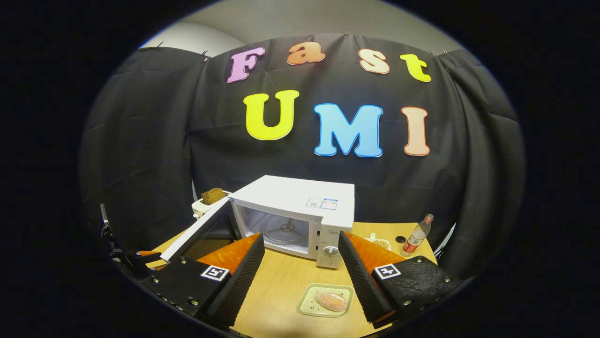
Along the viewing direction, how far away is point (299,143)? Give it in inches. Its depth is about 30.2in.
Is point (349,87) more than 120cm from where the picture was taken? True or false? False.
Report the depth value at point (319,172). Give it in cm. Somewhere near 78.0cm.
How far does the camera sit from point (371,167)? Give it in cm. Looks like 70.1cm.
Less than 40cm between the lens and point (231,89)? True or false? False.
